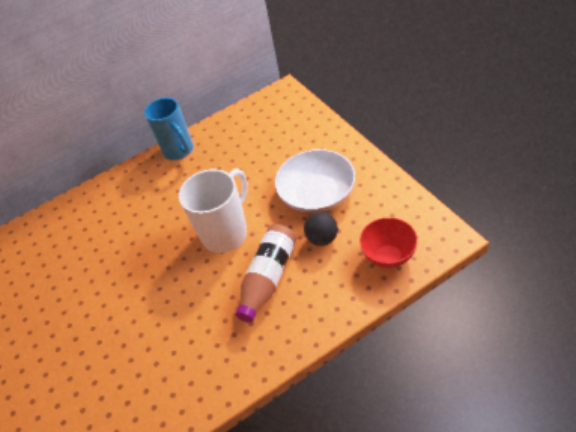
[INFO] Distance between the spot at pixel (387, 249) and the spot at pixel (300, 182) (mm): 218 mm
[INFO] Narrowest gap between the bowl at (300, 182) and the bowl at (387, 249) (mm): 79 mm
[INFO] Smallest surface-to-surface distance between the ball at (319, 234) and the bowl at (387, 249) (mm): 44 mm
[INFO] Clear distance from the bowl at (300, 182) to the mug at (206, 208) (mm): 50 mm
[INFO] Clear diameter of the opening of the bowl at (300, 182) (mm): 138 mm
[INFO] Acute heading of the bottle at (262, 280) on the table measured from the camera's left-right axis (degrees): 70 degrees
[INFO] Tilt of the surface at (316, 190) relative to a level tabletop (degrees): 0 degrees
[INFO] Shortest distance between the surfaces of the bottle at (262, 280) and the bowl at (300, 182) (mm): 55 mm
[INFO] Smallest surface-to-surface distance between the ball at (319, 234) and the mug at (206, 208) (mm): 103 mm
